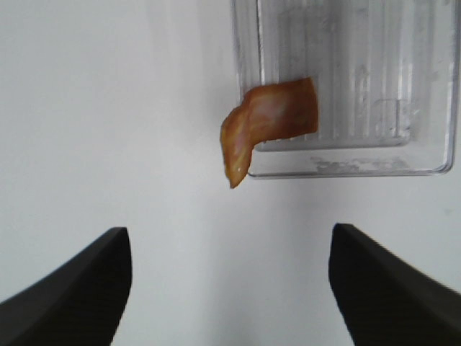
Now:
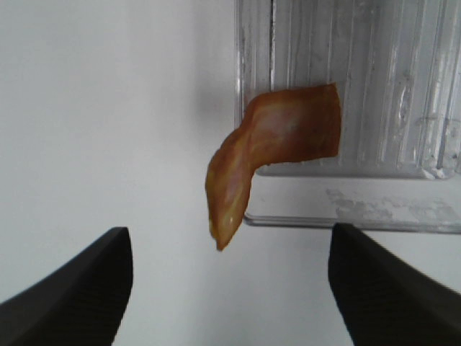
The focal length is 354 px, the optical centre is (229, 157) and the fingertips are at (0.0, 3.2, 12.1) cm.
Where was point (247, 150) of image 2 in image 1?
[247, 125]
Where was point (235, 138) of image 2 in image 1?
[238, 111]
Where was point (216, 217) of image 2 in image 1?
[229, 162]
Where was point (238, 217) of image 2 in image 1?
[244, 169]
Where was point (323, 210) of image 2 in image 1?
[307, 167]
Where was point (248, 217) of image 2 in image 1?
[252, 174]
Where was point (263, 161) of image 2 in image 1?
[260, 139]
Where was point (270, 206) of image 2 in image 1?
[268, 168]
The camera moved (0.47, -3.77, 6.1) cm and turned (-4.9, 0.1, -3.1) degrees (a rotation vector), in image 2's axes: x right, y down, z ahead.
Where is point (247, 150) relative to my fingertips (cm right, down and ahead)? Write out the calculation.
In image 1: (247, 125)
Lens distortion: small
Corrected for the turn = (247, 125) rotated by (4.9, -0.1, 3.1) degrees = (249, 95)
Disparity in y = 95 − 150 = -55 px
Pixels from centre = 95 − 157 = -62 px
Depth = (focal length × move down − pixels from centre × move ahead) ÷ disparity = (354 × (-3.77) − (-62) × 6.1) ÷ (-55) = (-1334.58 − (-378.2)) ÷ (-55) = -956.38 ÷ (-55) = 17.4 cm
Right of the camera = (x − centre x) × depth ÷ focal length = (247 − 229) × 17.4 ÷ 354 = 0.9 cm
Down from the camera = (y − centre y) × depth ÷ focal length = (150 − 157) × 17.4 ÷ 354 = -0.3 cm
From the fingertips = (right, down, depth) − fingertips = (0.9, -0.3, 17.4) − (0.0, 3.2, 12.1) = (0.9, -3.5, 5.3) cm
Would closing now pinch that exact spot? no
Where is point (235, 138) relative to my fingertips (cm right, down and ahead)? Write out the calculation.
In image 1: (238, 111)
Lens distortion: small
Corrected for the turn = (238, 111) rotated by (4.9, -0.1, 3.1) degrees = (241, 80)
Disparity in y = 80 − 138 = -58 px
Pixels from centre = 80 − 157 = -77 px
Depth = (focal length × move down − pixels from centre × move ahead) ÷ disparity = (354 × (-3.77) − (-77) × 6.1) ÷ (-58) = (-1334.58 − (-469.7)) ÷ (-58) = -864.88 ÷ (-58) = 14.9 cm
Right of the camera = (x − centre x) × depth ÷ focal length = (235 − 229) × 14.9 ÷ 354 = 0.3 cm
Down from the camera = (y − centre y) × depth ÷ focal length = (138 − 157) × 14.9 ÷ 354 = -0.8 cm
From the fingertips = (right, down, depth) − fingertips = (0.3, -0.8, 14.9) − (0.0, 3.2, 12.1) = (0.3, -4.0, 2.8) cm
Would closing now pinch that exact spot? no
